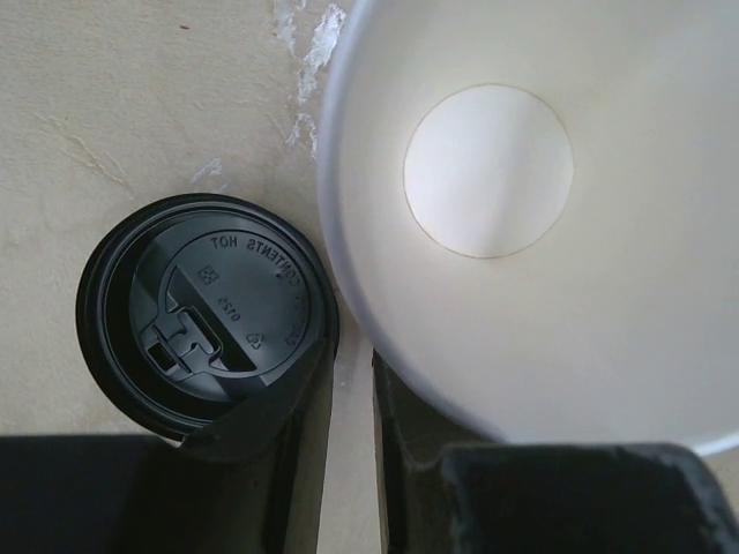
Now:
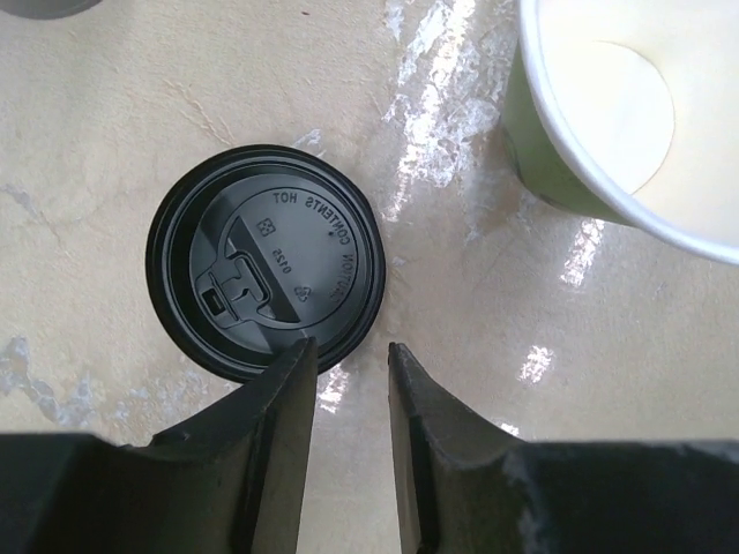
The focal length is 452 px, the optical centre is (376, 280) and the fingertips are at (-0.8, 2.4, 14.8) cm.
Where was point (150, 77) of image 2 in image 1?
[17, 112]
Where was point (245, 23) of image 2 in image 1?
[117, 43]
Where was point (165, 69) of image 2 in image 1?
[33, 102]
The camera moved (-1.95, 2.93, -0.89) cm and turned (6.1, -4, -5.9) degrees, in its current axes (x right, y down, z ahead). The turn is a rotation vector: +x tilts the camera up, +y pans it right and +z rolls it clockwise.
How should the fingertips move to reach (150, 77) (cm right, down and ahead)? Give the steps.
Match in image 1: (17, 112)
Lens distortion: small
Corrected for the turn = (17, 112) rotated by (-6.1, 4, 5.9) degrees = (92, 140)
Disparity in y = 140 - 77 = 63 px
Pixels from centre = 140 - 280 = -140 px
Depth = (focal length * move down - pixels from centre * move ahead) / disparity = (452 * 2.93 - (-140) * (-0.89)) / 63 = (1324.36 - 124.6) / 63 = 1199.76 / 63 = 19.0 cm
Right of the camera = (x - centre x) * depth / focal length = (150 - 376) * 19.0 / 452 = -9.5 cm
Down from the camera = (y - centre y) * depth / focal length = (77 - 280) * 19.0 / 452 = -8.5 cm
From the fingertips = (right, down, depth) - fingertips = (-9.5, -8.5, 19.0) - (-0.8, 2.4, 14.8) = (-8.7, -10.9, 4.2) cm
Between the fingers? no
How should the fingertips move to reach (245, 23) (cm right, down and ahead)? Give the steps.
Match in image 1: (117, 43)
Lens distortion: small
Corrected for the turn = (117, 43) rotated by (-6.1, 4, 5.9) degrees = (190, 87)
Disparity in y = 87 - 23 = 64 px
Pixels from centre = 87 - 280 = -193 px
Depth = (focal length * move down - pixels from centre * move ahead) / disparity = (452 * 2.93 - (-193) * (-0.89)) / 64 = (1324.36 - 171.77) / 64 = 1152.59 / 64 = 18.0 cm
Right of the camera: about -5.3 cm
Down from the camera: about -10.4 cm
From the fingertips = (right, down, depth) - fingertips = (-5.3, -10.4, 18.0) - (-0.8, 2.4, 14.8) = (-4.5, -12.8, 3.2) cm
Between the fingers? no
